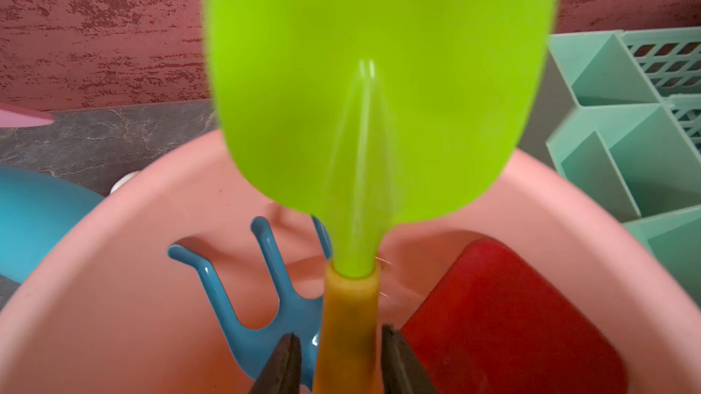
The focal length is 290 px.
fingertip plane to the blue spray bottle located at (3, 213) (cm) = 9.7
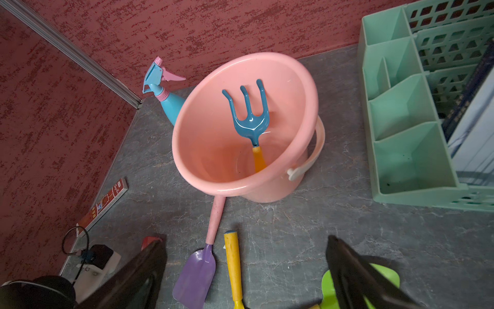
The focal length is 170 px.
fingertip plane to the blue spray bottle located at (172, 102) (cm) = 37.2
